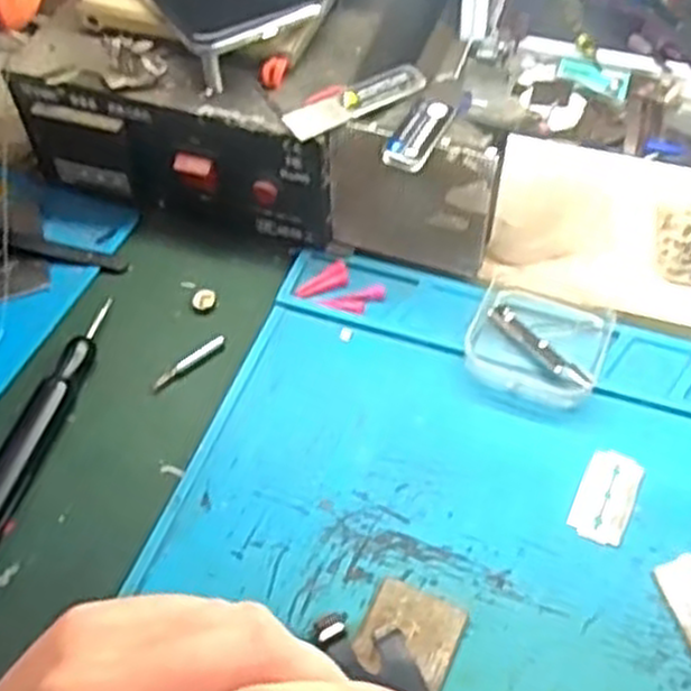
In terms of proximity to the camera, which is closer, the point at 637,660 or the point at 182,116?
the point at 637,660

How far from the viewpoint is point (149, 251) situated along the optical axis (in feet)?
1.53

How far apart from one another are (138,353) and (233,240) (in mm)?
82

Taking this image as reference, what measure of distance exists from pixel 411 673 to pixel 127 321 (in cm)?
21.6

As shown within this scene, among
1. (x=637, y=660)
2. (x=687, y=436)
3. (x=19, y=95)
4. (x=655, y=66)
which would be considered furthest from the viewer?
(x=655, y=66)

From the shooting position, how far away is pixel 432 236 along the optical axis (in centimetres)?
42.9

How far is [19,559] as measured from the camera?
0.37 m

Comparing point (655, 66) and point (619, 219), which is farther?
point (655, 66)

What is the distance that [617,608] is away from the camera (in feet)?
1.13

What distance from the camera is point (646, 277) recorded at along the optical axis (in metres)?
0.45

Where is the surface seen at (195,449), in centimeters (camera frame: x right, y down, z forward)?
(-6.6, 4.6, 40.1)

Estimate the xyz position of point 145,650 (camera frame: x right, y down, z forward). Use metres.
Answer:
(-0.051, 0.078, 0.235)

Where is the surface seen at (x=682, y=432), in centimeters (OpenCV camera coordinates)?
(15.3, 3.9, 38.5)

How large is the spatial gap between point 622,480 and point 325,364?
14.7cm

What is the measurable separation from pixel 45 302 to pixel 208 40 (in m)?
0.16

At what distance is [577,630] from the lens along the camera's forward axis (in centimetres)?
34.1

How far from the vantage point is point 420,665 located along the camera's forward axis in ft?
1.10

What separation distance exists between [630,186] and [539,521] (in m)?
0.21

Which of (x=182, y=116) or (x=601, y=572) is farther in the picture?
(x=182, y=116)

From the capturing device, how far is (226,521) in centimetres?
37.6

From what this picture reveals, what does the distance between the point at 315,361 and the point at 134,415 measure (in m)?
0.09

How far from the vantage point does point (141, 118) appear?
1.366 ft

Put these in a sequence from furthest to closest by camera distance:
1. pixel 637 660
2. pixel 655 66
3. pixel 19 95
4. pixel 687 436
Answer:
pixel 655 66
pixel 19 95
pixel 687 436
pixel 637 660
